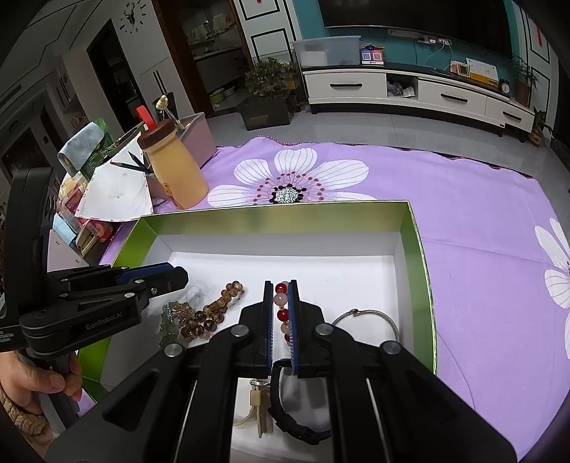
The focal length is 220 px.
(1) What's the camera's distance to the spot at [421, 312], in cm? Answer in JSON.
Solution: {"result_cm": 10.5}
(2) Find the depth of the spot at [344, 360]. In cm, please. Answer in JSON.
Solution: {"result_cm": 6.1}
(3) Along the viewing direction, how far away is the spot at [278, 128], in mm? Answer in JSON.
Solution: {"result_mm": 1506}
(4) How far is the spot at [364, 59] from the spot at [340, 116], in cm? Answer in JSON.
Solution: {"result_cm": 50.9}
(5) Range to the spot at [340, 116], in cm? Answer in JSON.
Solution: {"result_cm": 142.7}
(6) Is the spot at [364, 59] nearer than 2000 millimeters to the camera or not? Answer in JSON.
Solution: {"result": true}
